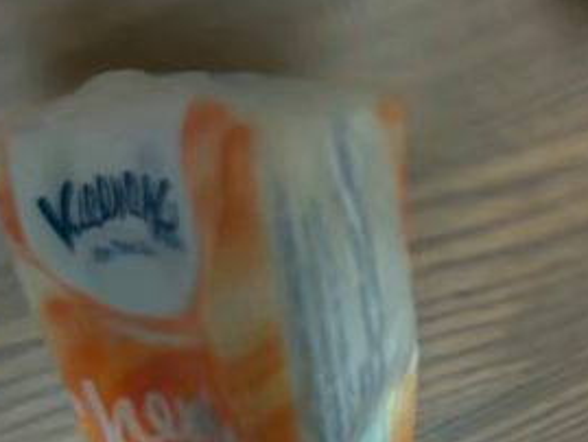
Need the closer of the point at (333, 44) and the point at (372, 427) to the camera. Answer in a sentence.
Of the point at (333, 44) and the point at (372, 427), the lower depth value goes to the point at (372, 427).

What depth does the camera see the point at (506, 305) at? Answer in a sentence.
The point at (506, 305) is at a depth of 7.4 inches.

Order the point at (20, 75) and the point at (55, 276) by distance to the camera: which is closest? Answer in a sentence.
Out of the point at (20, 75) and the point at (55, 276), closest to the camera is the point at (55, 276).

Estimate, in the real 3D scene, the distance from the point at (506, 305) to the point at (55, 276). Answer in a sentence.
The actual distance between the point at (506, 305) and the point at (55, 276) is close to 5.0 inches.

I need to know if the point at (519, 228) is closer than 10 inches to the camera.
Yes.

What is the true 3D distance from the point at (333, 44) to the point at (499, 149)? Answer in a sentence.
In the real scene, the point at (333, 44) and the point at (499, 149) are separated by 1.9 inches, point to point.

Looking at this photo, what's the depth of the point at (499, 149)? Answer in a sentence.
The picture puts the point at (499, 149) at a depth of 6.8 inches.

